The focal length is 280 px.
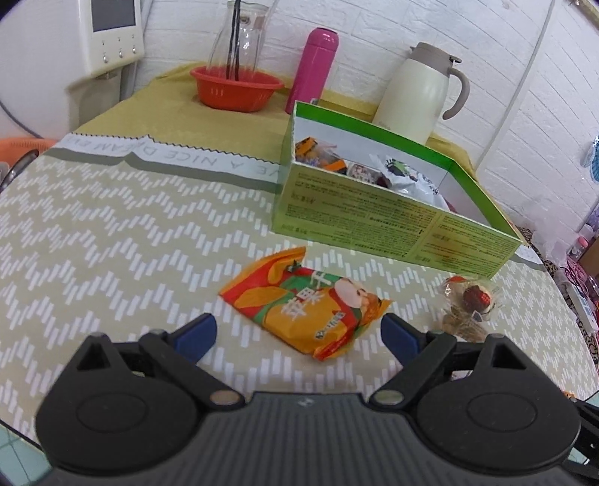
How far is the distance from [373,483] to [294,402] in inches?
1.13

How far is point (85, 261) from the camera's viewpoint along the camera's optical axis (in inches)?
6.14

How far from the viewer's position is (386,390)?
0.063 meters

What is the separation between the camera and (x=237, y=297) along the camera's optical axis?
0.177 m

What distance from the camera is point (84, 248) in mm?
162

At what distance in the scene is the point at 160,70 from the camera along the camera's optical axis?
0.495 meters

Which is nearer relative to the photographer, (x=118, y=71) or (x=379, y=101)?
(x=118, y=71)

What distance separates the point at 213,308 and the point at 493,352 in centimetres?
15.8

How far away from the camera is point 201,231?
0.216 m

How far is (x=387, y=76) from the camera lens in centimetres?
54.7

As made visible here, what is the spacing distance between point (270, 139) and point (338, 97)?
296 mm

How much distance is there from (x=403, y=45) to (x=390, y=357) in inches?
25.48

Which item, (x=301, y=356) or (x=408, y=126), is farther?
(x=408, y=126)

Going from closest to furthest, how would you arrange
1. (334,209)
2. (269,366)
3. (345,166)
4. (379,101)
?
(269,366) < (334,209) < (345,166) < (379,101)

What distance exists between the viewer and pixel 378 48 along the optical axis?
1.642ft

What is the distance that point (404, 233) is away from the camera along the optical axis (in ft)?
0.801

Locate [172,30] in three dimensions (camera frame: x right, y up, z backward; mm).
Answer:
(-312, 501, -431)

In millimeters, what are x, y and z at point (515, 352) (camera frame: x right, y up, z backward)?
(70, -35, -70)

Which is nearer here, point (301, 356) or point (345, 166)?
point (301, 356)

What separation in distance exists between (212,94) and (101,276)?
1.285 ft

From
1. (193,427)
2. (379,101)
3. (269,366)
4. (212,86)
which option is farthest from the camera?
(379,101)

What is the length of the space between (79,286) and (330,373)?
0.587 ft

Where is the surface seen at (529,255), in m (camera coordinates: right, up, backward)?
(0.438, -0.014, -0.427)
